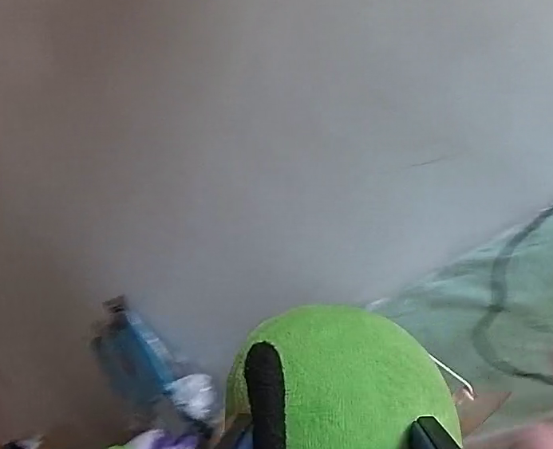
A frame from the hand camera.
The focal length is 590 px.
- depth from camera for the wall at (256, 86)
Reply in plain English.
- The scene depth at the wall at (256, 86) is 71.3 centimetres.
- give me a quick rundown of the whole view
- A plain wall takes up most of the frame, with a rounded soft green object at the bottom centre next to black gripper fingers. A blurry blue item and some other clutter sit at lower left. On the right there's a pale green surface with a dark curved line across it.
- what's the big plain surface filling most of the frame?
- a greyish wall
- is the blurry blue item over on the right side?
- no, it's at lower left
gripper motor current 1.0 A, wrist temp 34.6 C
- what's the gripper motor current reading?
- 1.0 A
